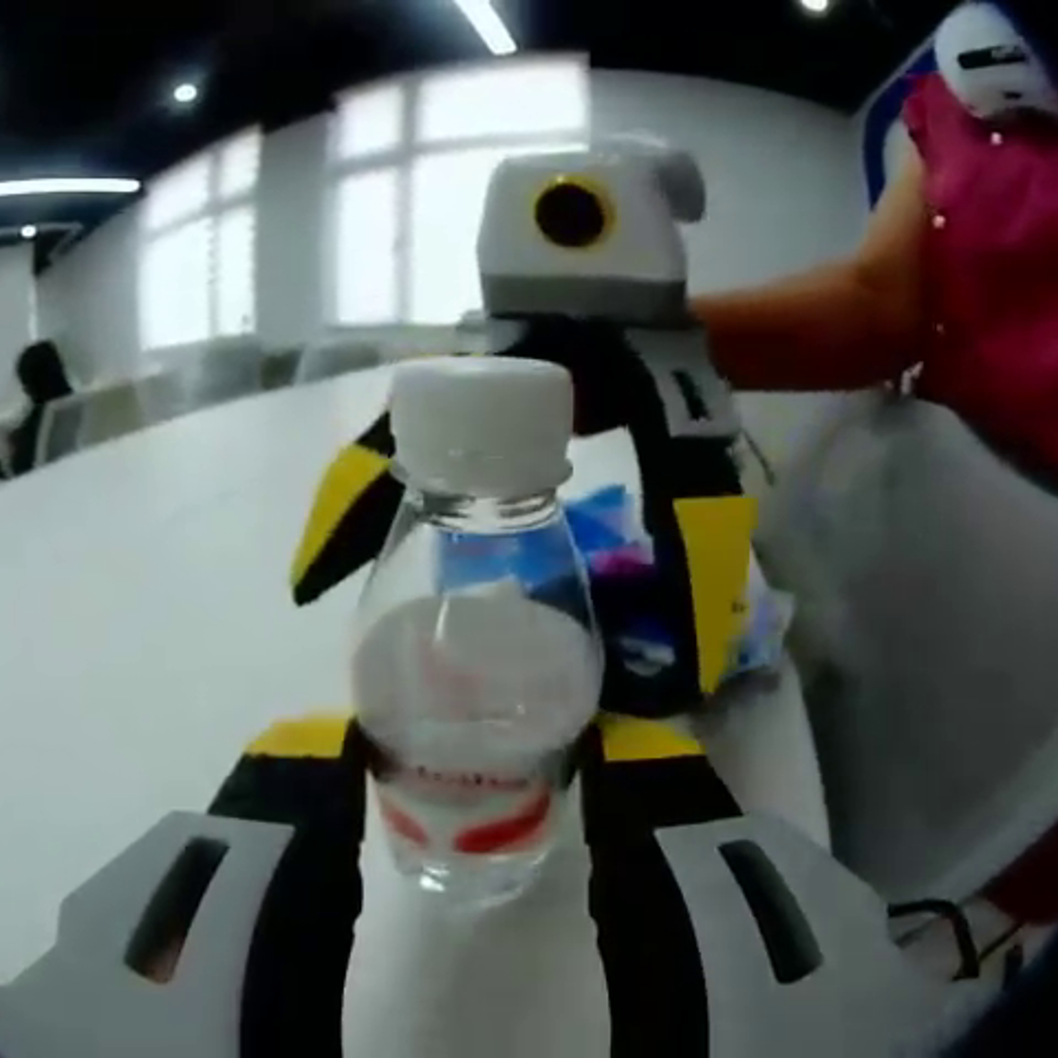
From the image, the width of the bottle is estimated at 2 inches.
